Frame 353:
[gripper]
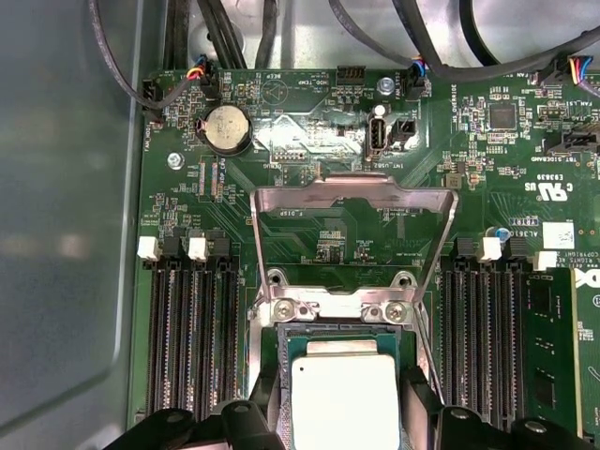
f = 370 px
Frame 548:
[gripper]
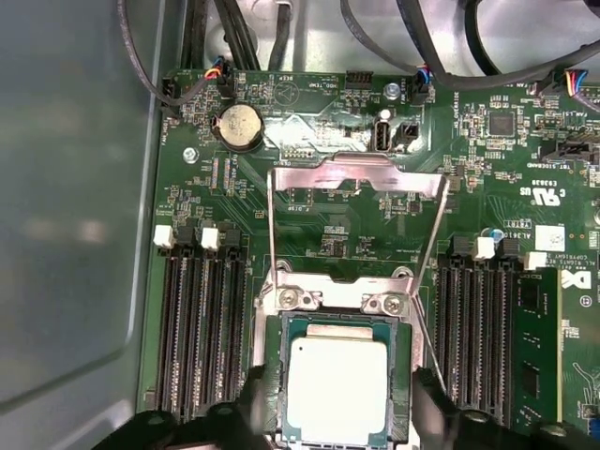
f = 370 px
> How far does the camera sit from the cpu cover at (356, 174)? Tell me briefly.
Maybe 124 mm.
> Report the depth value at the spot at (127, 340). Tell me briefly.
Somewhere near 162 mm.
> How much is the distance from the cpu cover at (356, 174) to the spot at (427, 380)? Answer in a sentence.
They're about 73 mm apart.
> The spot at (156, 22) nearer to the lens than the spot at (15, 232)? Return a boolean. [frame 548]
false
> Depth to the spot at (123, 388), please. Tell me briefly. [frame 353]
Around 157 mm.
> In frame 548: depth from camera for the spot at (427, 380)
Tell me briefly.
124 mm or so.
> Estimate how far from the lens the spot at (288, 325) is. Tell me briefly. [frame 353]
Roughly 155 mm.
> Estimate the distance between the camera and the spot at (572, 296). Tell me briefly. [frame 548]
Somewhere near 165 mm.
